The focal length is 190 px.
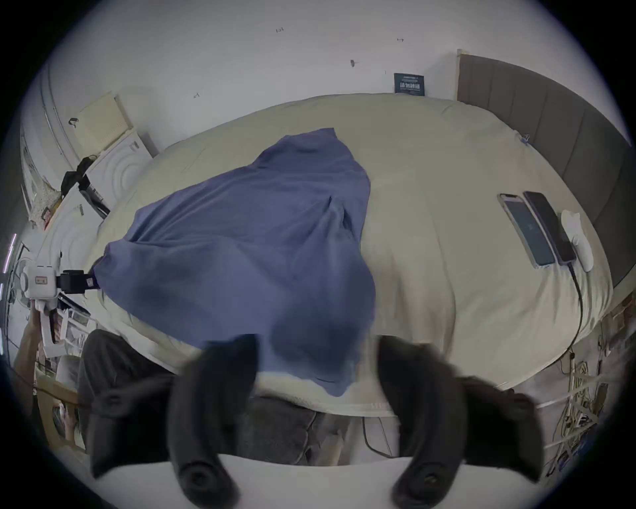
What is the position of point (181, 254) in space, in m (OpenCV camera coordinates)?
(-0.214, -0.001, 0.245)

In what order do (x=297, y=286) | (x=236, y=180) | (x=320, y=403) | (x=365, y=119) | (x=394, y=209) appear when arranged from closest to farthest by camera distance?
(x=320, y=403)
(x=297, y=286)
(x=394, y=209)
(x=236, y=180)
(x=365, y=119)

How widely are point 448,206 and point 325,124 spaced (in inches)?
15.83

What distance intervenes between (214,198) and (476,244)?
0.425 m

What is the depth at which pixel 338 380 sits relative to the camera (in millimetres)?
144

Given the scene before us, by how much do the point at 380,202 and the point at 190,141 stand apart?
118.9cm

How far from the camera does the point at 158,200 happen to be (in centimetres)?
40.2

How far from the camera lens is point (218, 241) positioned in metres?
0.259

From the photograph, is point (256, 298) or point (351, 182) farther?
point (351, 182)

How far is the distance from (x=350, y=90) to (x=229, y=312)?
45.58 inches

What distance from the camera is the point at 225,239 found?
0.260 meters

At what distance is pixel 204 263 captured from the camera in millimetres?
237

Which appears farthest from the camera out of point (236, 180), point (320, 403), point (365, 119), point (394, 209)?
point (365, 119)

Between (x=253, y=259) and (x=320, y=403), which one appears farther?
(x=253, y=259)

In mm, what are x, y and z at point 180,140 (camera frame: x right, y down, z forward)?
(-1060, -884, 1011)

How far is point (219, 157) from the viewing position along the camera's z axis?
44.8cm

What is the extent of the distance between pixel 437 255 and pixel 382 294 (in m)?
0.084

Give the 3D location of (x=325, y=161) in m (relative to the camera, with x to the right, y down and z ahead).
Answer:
(0.012, -0.159, 0.298)

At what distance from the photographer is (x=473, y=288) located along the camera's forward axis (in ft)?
0.531

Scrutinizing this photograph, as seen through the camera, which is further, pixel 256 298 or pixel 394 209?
pixel 394 209

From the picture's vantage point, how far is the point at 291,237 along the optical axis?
0.758 ft

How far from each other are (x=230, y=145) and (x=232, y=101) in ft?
2.409

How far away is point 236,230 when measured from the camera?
0.257 meters
